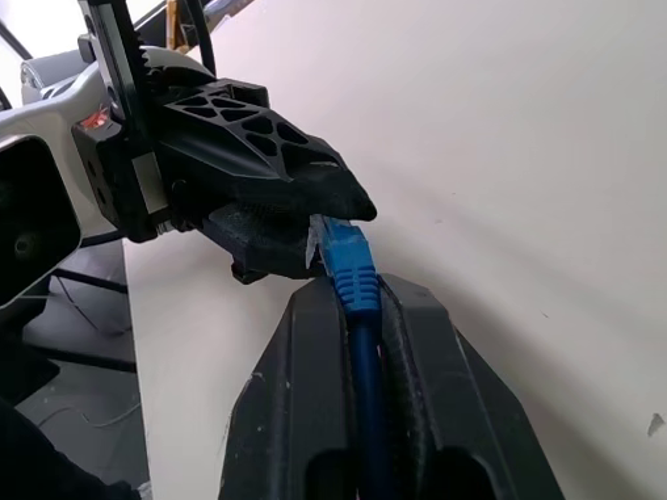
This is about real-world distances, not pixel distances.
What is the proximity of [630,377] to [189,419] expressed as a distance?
17.2 cm

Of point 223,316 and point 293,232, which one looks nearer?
point 293,232

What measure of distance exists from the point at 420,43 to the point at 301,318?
309 millimetres

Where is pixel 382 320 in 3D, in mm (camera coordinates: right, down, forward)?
(8, 11, 84)

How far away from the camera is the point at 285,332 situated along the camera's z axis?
0.242 ft

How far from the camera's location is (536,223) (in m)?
0.20

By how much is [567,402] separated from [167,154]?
13.8 centimetres

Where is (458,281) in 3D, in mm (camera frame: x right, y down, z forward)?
(48, 12, 202)

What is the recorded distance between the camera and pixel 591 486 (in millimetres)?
138

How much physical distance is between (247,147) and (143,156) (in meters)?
0.05

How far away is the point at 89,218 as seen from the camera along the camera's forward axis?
0.623ft

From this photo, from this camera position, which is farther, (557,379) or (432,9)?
(432,9)

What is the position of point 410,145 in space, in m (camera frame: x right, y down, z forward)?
(0.040, -0.055, 0.271)

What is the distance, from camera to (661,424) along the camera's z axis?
5.49 inches

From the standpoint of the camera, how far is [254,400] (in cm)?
6.5

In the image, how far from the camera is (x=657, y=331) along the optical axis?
15.5 centimetres

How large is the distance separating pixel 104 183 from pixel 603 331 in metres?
0.16

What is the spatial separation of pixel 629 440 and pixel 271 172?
0.383ft

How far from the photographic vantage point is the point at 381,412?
0.07 m

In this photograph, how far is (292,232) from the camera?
5.14 inches

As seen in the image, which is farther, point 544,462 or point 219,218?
point 219,218

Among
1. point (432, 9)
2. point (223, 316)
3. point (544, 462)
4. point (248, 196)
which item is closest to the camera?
point (544, 462)

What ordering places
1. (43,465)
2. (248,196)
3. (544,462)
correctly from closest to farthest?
(544,462)
(248,196)
(43,465)
